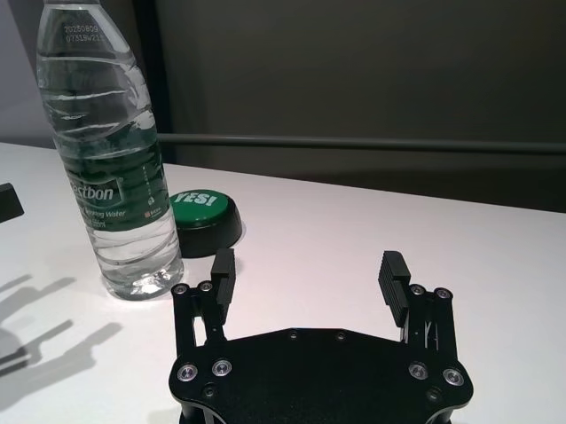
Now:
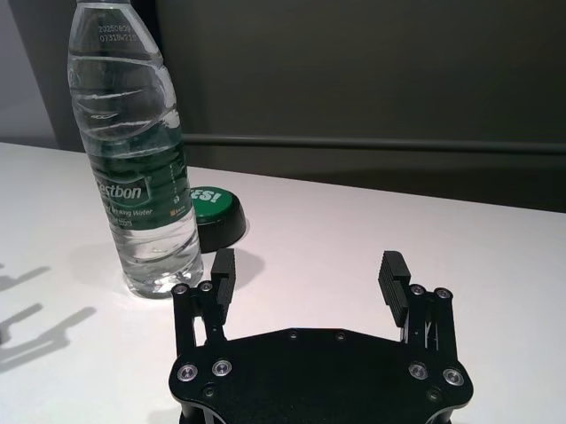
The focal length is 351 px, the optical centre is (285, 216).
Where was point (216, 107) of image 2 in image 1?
[206, 109]
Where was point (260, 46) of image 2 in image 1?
[248, 47]
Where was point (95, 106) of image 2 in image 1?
[63, 107]
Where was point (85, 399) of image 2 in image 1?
[57, 403]
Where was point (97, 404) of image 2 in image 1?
[69, 407]
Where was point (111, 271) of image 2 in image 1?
[89, 274]
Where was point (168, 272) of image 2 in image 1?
[147, 273]
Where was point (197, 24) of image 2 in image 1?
[185, 25]
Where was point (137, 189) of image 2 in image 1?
[109, 190]
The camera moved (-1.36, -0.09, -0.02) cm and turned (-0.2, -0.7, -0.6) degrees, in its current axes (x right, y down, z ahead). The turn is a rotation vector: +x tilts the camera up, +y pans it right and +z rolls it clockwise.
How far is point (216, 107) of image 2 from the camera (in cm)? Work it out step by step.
Match in image 1: (206, 109)
Lens distortion: small
With the camera's turn undone = (206, 109) rotated by (0.2, 0.7, 0.6) degrees = (212, 107)
Parallax in x = 212 - 216 = -4 px, too small to triangulate
Estimated depth: about 92.4 cm
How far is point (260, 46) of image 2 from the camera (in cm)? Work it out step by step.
Match in image 1: (248, 47)
Lens distortion: small
With the camera's turn undone = (248, 47) rotated by (0.2, 0.7, 0.6) degrees = (254, 45)
Parallax in x = 254 - 260 = -6 px, too small to triangulate
Estimated depth: about 82.5 cm
